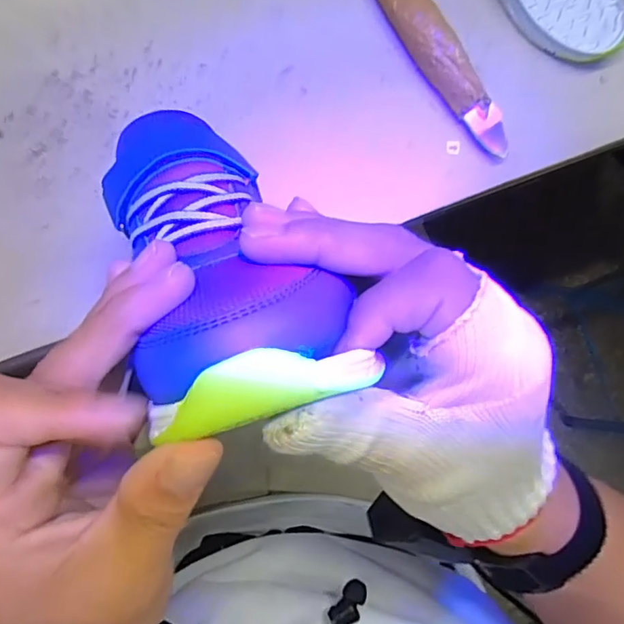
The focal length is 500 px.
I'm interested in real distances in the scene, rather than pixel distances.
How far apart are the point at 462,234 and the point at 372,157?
3.112 feet

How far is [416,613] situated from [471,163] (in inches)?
11.85

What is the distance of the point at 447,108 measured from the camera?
371mm

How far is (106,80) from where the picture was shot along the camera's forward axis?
0.347 metres

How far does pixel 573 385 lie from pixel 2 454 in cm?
125.3

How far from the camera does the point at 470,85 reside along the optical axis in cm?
35.7

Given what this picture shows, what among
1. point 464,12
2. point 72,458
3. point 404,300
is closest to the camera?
point 404,300

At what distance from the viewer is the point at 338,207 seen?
1.216ft

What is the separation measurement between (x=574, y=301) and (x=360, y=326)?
3.735 feet

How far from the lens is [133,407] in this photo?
16.0cm

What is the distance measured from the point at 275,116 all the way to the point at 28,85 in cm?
17.1

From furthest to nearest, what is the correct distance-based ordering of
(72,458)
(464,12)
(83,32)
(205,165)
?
(464,12), (83,32), (205,165), (72,458)

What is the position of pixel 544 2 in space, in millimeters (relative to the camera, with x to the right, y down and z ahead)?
(178, -237, 379)

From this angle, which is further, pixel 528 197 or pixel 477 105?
pixel 528 197

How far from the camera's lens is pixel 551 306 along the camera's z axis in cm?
114.9

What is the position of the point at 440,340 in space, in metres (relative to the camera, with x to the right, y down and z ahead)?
(0.041, 0.009, 0.161)

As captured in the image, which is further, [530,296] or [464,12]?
[530,296]

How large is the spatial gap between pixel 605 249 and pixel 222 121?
40.78 inches

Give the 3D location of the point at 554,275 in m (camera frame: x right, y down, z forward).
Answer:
(0.568, -0.088, 1.185)

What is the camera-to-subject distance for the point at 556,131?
1.269ft

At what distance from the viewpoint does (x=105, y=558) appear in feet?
0.523

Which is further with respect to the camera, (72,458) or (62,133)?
(62,133)

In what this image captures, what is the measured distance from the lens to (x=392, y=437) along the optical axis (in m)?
0.169
